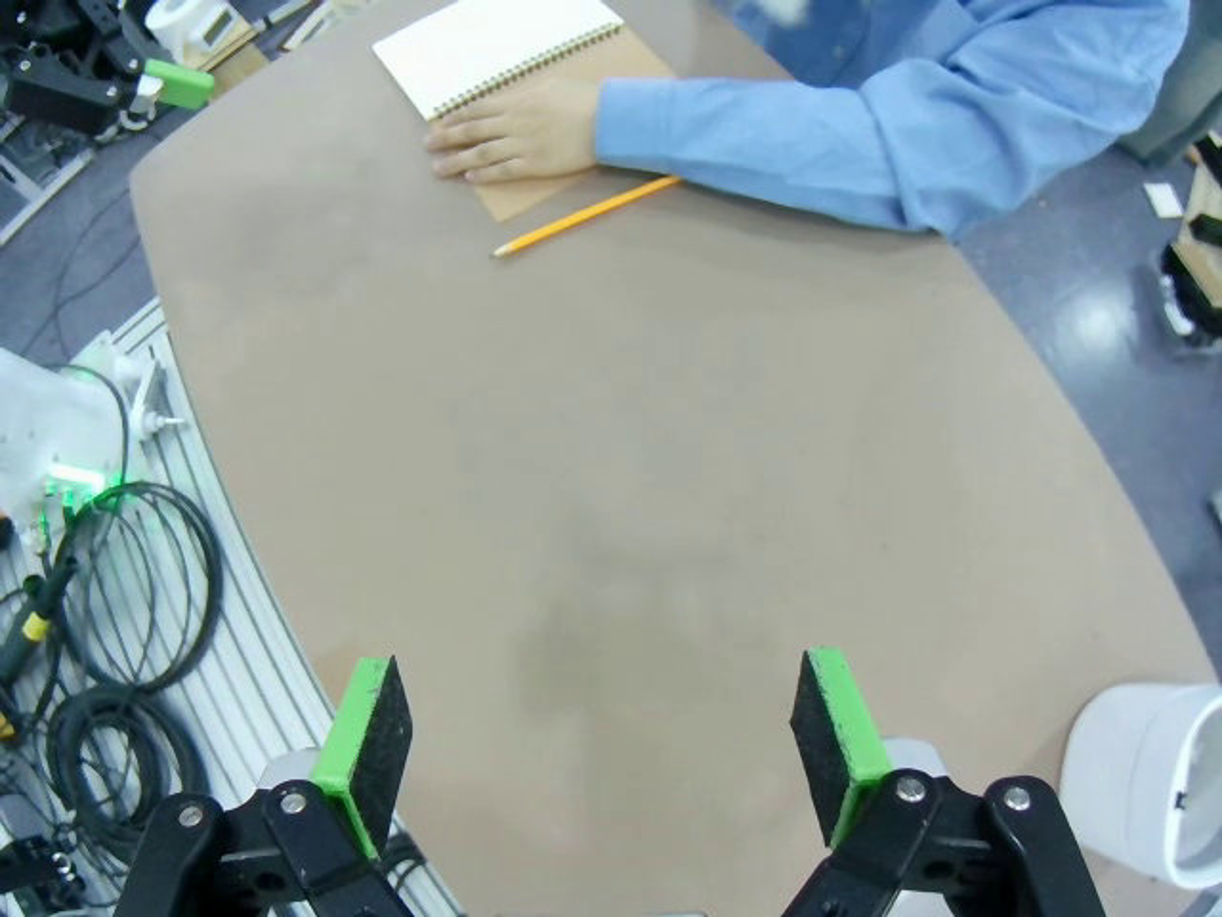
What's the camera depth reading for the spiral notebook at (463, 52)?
566 millimetres
